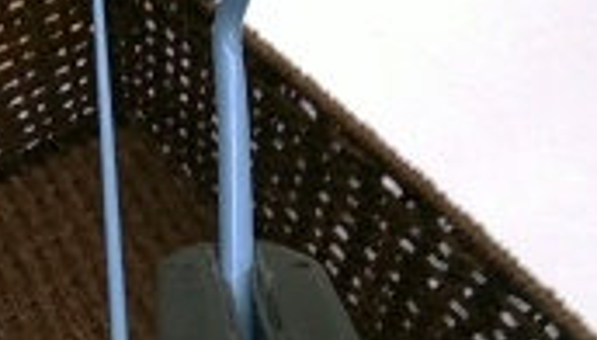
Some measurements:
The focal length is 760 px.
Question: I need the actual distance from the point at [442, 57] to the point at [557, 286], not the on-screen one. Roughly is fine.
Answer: 16 cm

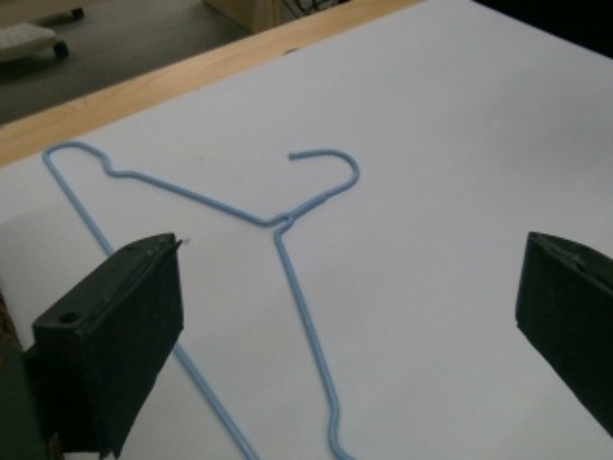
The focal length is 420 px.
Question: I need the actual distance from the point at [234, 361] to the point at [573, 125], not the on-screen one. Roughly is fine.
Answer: 37 cm

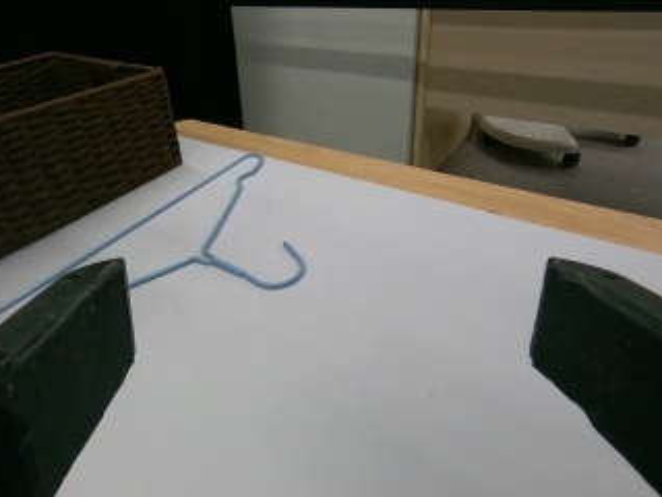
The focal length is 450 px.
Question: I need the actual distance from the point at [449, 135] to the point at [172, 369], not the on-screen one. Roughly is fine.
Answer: 172 cm

